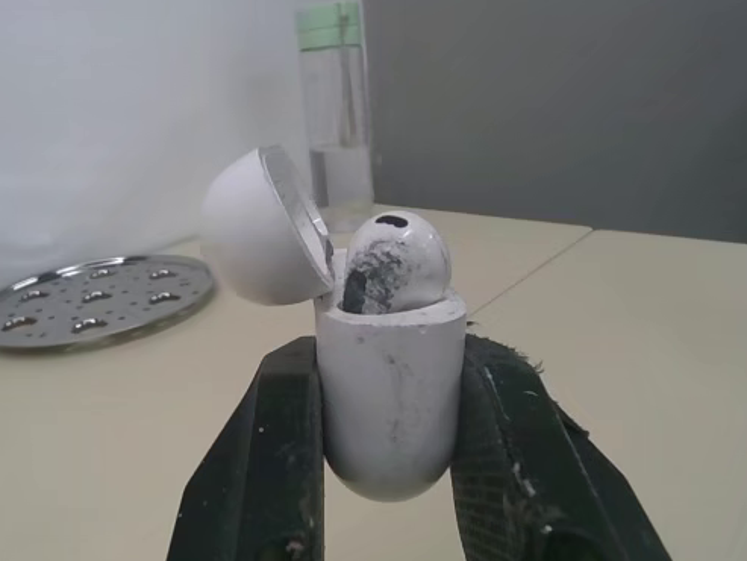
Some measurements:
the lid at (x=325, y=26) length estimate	7cm
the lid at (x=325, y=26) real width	4cm
